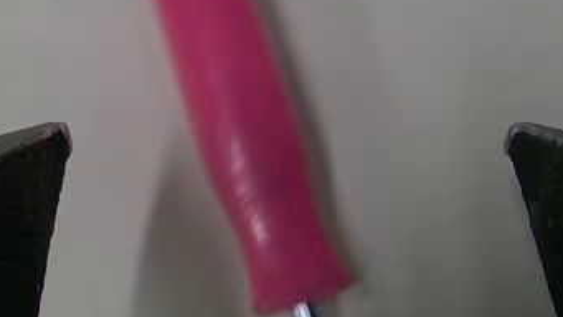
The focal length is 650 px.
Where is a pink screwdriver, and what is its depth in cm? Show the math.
Location: (243, 116)
Edges: (230, 216), (311, 189)
Size in pixels = √((311 − 230)² + (216 − 189)²) = 85 px
Physical size ≈ 1.6 cm
Depth = focal length × physical size / size in pixels = 650 × 1.6 / 85 = 12.2 cm
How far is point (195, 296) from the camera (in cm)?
11.6
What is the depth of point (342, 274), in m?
0.11
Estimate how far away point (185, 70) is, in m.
0.13
